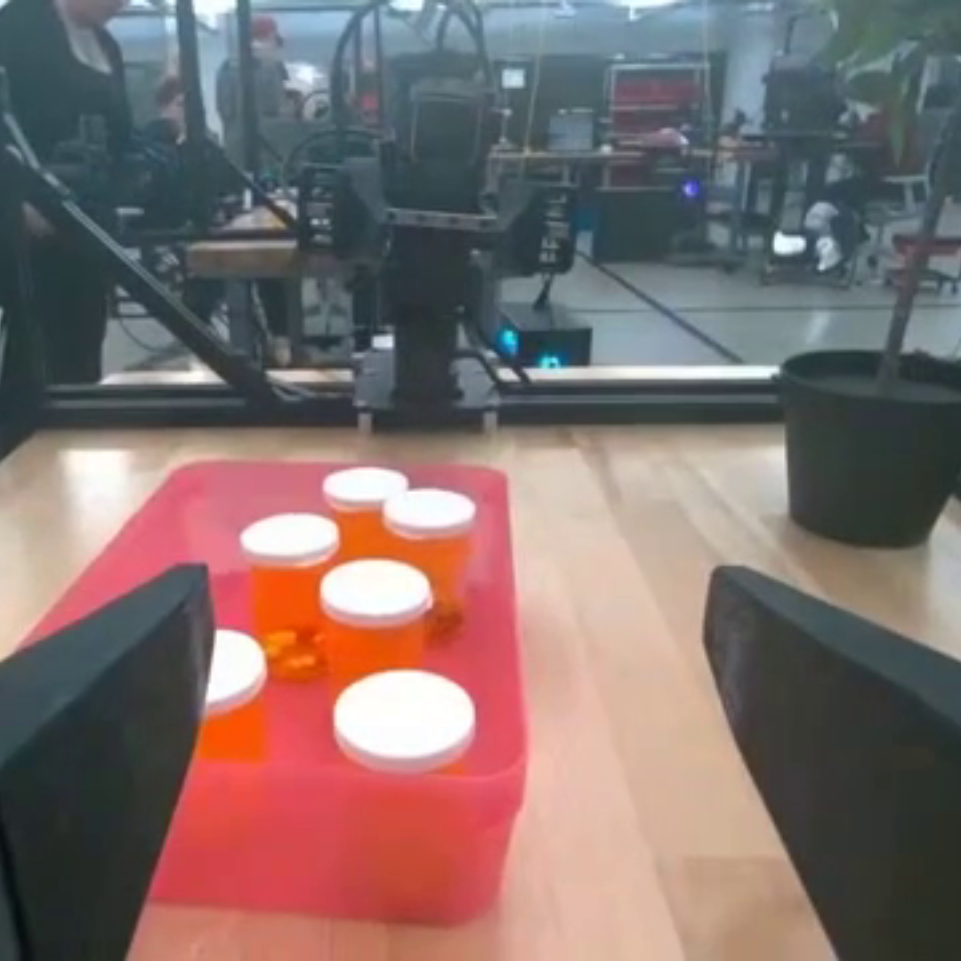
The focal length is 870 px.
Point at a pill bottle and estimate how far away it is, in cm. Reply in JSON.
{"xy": [292, 537], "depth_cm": 39.9}
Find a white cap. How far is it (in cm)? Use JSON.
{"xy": [407, 708], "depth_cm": 28.4}
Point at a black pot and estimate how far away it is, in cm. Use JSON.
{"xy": [879, 449], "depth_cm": 49.6}
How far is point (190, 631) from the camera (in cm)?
9.5
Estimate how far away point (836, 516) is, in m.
0.528
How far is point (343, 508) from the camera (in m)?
0.447
